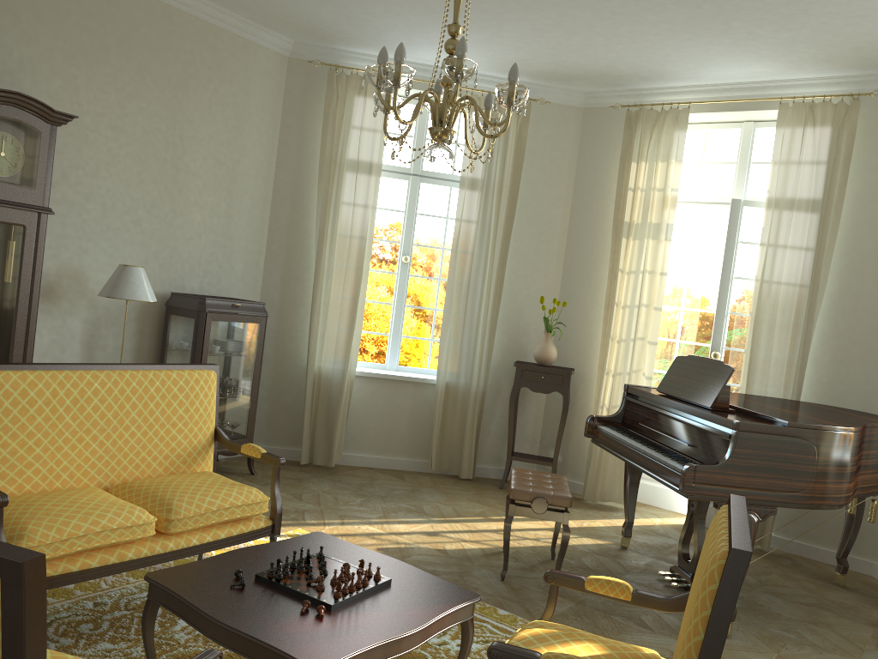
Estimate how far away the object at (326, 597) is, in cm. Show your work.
Edge pixels: (255, 575), (391, 581)
True size ≈ 50.5 cm
Size in pixels = √((391 − 255)² + (581 − 575)²) = 136 px
Focal length ≈ 760 px
Distance from the camera = focal length × true size / size in pixels = 760 × 50.5 / 136 = 282.2 cm
